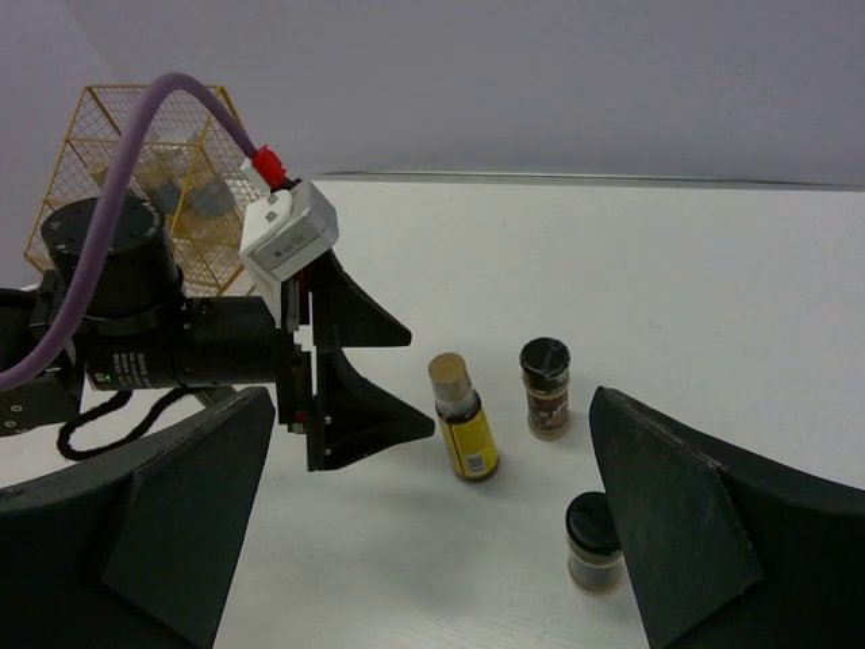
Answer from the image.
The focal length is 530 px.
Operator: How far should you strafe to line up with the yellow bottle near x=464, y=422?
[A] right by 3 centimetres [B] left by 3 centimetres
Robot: [A]
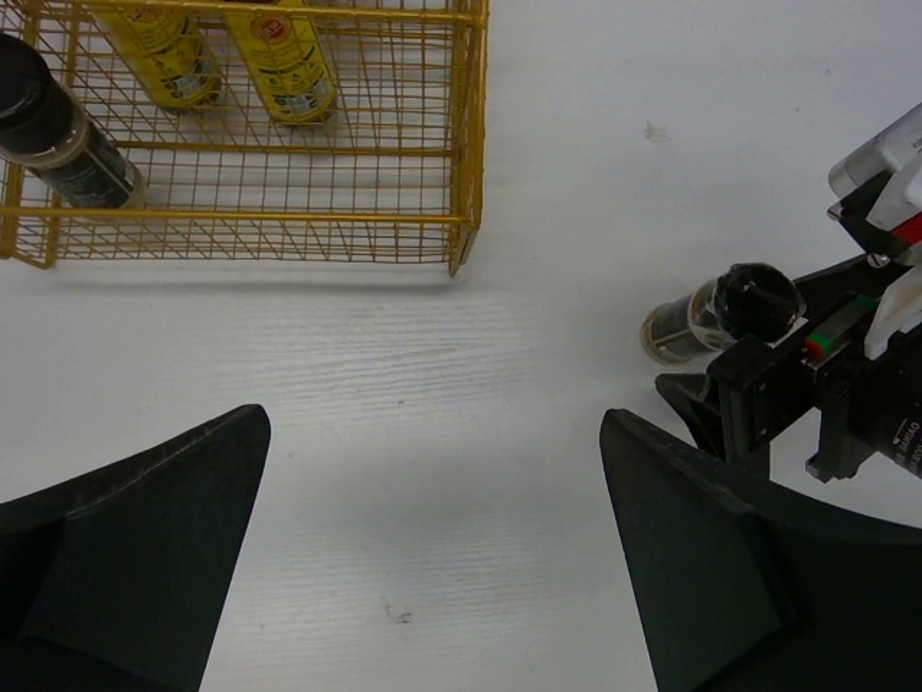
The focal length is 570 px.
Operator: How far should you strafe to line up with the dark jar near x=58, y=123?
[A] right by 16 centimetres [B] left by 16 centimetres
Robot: [B]
